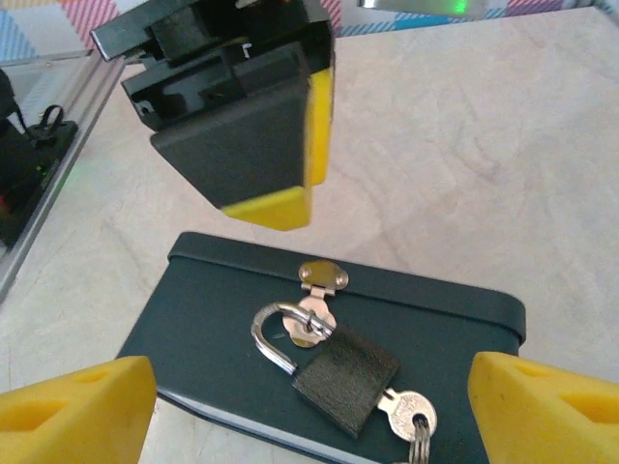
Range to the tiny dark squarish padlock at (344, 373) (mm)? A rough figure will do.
That's 137 millimetres.
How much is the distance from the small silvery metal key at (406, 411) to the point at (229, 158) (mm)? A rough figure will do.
I get 110 millimetres.
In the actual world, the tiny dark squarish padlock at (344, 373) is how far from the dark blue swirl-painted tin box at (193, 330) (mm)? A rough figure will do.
Roughly 70 millimetres in a straight line.
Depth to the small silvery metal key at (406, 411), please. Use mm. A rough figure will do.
Its depth is about 133 millimetres.
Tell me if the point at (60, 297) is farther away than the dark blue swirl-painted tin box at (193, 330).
Yes.
